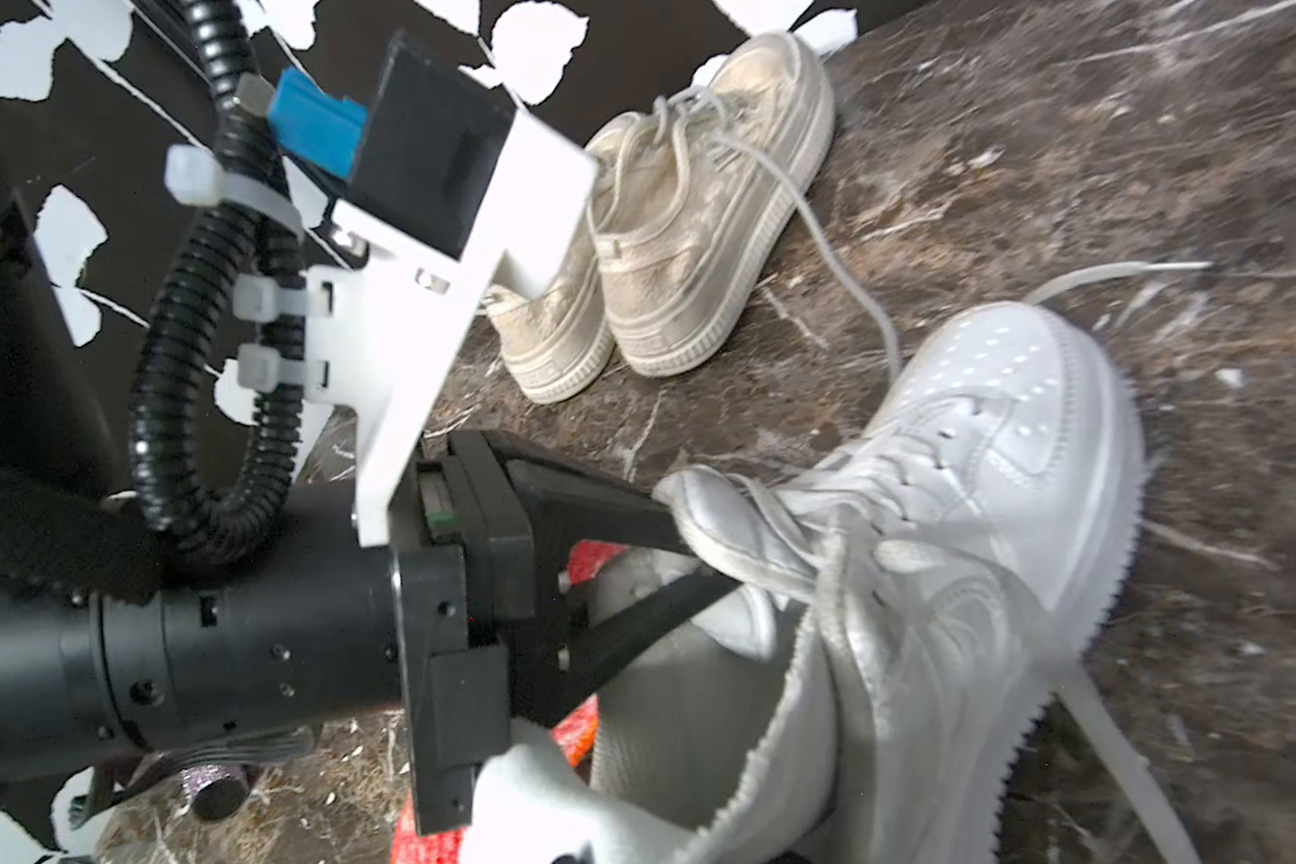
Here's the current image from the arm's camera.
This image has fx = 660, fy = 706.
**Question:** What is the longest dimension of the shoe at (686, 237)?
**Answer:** approx. 23.1 centimeters

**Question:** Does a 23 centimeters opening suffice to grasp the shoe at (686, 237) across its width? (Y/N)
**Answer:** Y

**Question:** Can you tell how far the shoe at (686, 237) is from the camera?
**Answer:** approx. 37.3 centimeters

